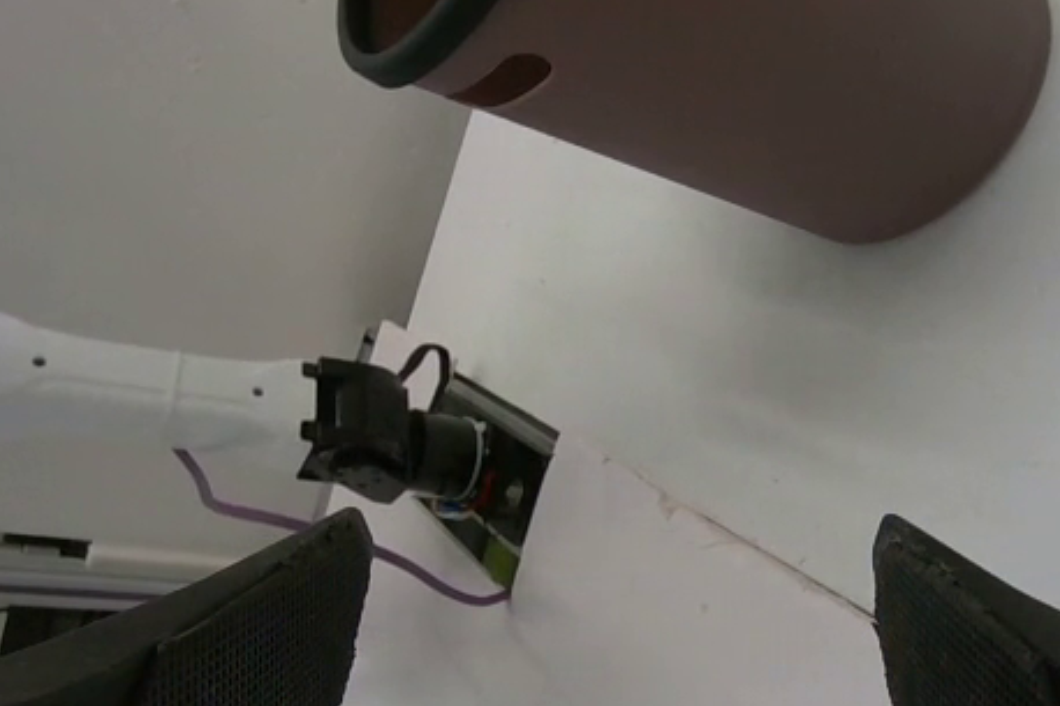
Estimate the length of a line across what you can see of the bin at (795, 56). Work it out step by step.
True span ~ 29.0 cm
Edges: (343, 55), (1047, 55)
Span in pixels = 1047 - 343 = 704 px
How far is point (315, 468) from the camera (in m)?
0.613
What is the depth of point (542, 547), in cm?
63.0
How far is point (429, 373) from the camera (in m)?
0.835
